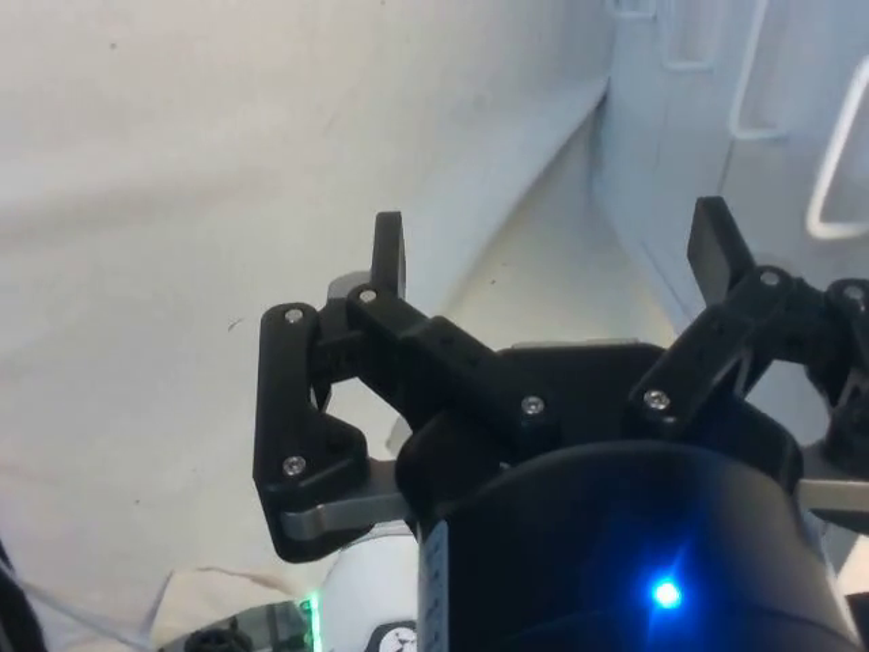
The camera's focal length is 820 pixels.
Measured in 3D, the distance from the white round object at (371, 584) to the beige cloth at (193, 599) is 19.4 cm.
